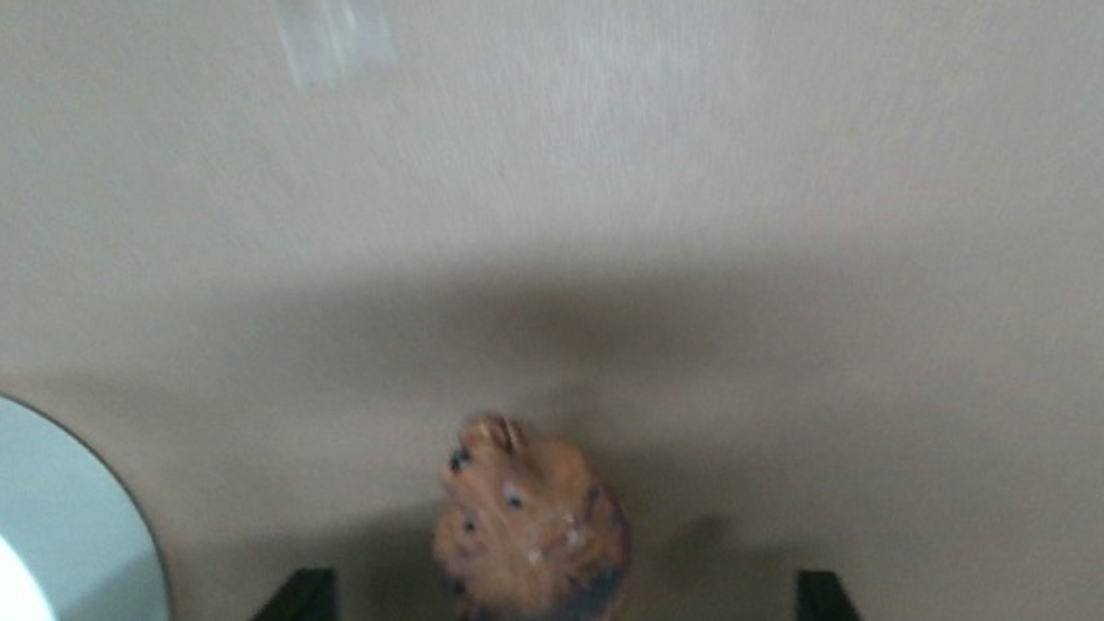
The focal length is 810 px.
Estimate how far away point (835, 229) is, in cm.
18.9
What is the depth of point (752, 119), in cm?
18.5
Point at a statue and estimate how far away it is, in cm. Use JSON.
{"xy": [534, 588], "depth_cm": 12.7}
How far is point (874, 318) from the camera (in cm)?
19.2
